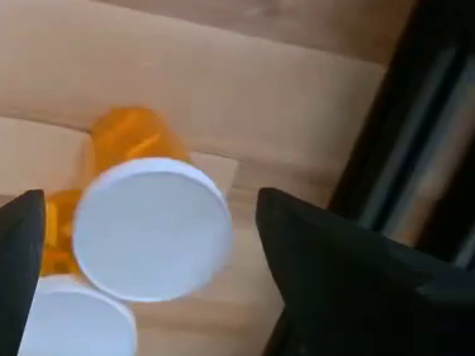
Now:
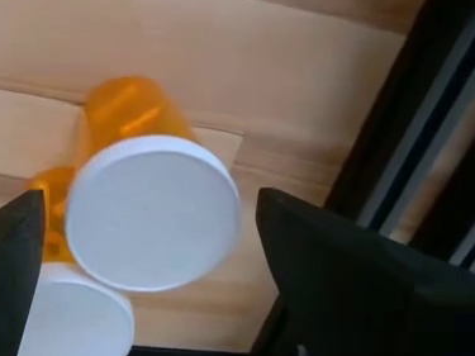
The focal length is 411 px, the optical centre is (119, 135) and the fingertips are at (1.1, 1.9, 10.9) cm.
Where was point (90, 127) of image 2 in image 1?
[96, 151]
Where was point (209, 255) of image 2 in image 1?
[204, 266]
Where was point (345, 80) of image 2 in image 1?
[333, 108]
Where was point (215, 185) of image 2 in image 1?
[209, 204]
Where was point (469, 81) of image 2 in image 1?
[445, 108]
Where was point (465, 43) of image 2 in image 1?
[438, 74]
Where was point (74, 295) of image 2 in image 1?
[77, 304]
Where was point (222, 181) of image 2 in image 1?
[215, 201]
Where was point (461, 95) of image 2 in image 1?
[439, 121]
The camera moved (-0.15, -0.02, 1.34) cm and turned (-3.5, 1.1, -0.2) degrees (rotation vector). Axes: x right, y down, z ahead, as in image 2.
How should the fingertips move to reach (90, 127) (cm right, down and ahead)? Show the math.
Same point in image 1: (96, 151)
Lens distortion: small
Corrected for the turn = (96, 151) rotated by (3.5, -1.1, 0.2) degrees = (88, 126)
Parallax in x = 88 - 90 = -2 px, too small to triangulate
Depth by eye ≈ 15.0 cm
Right of the camera = (x - centre x) × depth / focal length = (90 - 119) × 15.0 / 411 = -1.1 cm
Down from the camera = (y - centre y) × depth / focal length = (127 - 135) × 15.0 / 411 = -0.3 cm
From the fingertips = (right, down, depth) - fingertips = (-1.1, -0.3, 15.0) - (1.1, 1.9, 10.9) = (-2.2, -2.2, 4.1) cm
If I closed now, would that point be between the fingertips? no
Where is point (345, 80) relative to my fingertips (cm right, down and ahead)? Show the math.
Same point in image 1: (333, 108)
Lens distortion: small
Corrected for the turn = (333, 108) rotated by (3.5, -1.1, 0.2) degrees = (324, 84)
Parallax in x = 324 - 345 = -21 px
Pixels from centre = 324 - 119 = 205 px
Depth = (focal length × move right - pixels from centre × move ahead) / parallax = (411 × (-0.15) - 205 × 1.34) / (-21) = (-61.65 - 274.7) / (-21) = -336.35 / (-21) = 16.0 cm
Right of the camera = (x - centre x) × depth / focal length = (345 - 119) × 16.0 / 411 = 8.8 cm
Down from the camera = (y - centre y) × depth / focal length = (80 - 135) × 16.0 / 411 = -2.1 cm
From the fingertips = (right, down, depth) - fingertips = (8.8, -2.1, 16.0) - (1.1, 1.9, 10.9) = (7.7, -4.0, 5.1) cm
If I closed now, would that point be between the fingertips? no
